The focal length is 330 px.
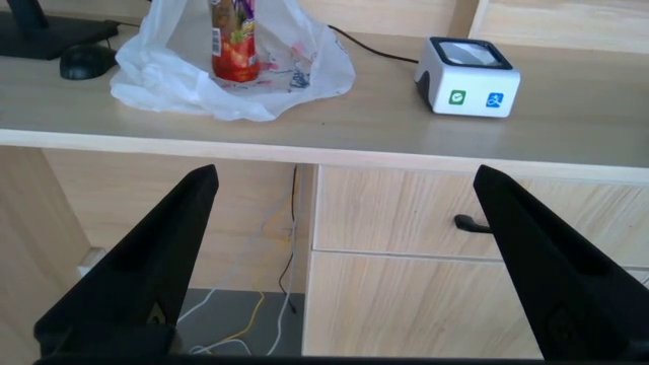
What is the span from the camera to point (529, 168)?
334 mm

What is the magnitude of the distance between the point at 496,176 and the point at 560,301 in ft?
0.16

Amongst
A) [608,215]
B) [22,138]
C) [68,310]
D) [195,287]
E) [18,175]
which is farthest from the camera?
[195,287]

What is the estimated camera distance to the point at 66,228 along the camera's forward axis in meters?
0.98

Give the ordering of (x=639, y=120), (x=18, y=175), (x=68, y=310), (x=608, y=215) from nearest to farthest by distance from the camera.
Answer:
(x=68, y=310)
(x=608, y=215)
(x=639, y=120)
(x=18, y=175)

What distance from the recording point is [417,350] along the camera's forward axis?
1.862 ft

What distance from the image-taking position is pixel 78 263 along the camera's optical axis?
104.9 cm

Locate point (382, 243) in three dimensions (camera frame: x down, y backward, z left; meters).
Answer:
(0.063, -0.408, -0.074)

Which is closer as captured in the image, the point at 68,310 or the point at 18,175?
the point at 68,310

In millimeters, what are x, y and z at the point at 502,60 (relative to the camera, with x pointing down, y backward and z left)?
(-161, -398, -218)

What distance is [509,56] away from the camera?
2.121 ft

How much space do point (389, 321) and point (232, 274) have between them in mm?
795

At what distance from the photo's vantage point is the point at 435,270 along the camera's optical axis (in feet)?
1.44

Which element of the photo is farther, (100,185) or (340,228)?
(100,185)

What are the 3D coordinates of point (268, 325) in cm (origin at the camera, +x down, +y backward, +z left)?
(45.4, -113.4, 18.6)

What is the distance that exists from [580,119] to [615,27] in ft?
1.53

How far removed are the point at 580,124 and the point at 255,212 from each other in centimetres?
79.0

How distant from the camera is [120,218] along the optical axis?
102.7 cm

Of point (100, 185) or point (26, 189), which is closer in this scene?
point (26, 189)

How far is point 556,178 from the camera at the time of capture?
34.5 cm

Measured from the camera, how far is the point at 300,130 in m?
0.35

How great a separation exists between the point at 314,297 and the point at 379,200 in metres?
0.20

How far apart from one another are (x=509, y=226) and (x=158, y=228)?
0.351 ft
